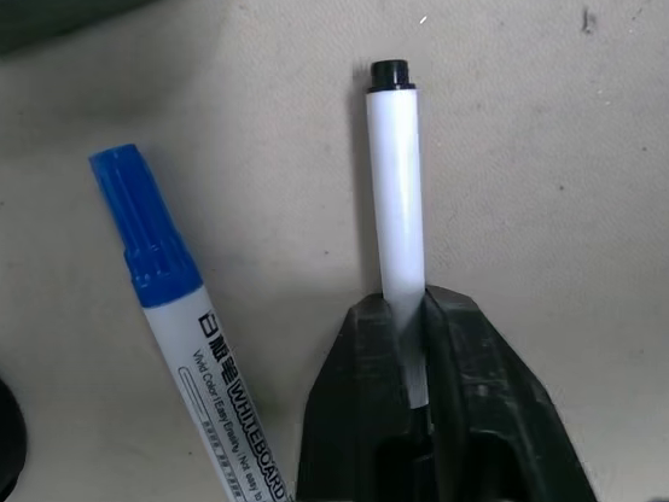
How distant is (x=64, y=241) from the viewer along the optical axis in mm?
104

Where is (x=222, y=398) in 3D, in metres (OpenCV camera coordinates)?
(-0.025, 0.033, 0.107)

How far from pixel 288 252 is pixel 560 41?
0.221 feet

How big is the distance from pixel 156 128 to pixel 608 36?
0.291 feet

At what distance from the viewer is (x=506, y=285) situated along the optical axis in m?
0.103

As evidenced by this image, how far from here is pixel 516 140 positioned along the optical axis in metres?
0.093

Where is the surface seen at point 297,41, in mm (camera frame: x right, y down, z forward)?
(-7, -39, 89)

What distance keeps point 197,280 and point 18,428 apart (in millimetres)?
66

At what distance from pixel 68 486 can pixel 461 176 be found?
129 mm

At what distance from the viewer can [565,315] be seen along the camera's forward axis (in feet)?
0.346

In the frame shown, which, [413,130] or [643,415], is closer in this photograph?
[413,130]

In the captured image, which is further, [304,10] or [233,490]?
[233,490]

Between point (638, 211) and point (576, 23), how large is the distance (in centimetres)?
4.1

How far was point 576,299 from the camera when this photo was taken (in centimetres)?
10.4

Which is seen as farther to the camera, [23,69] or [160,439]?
[160,439]

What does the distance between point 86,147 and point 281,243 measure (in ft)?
0.143

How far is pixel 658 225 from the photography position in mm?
98

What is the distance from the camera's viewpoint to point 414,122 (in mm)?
89

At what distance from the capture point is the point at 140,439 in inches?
4.71

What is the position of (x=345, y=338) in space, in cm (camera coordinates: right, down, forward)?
(0.2, 1.5, 8.1)

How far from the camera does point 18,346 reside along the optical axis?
0.115 meters
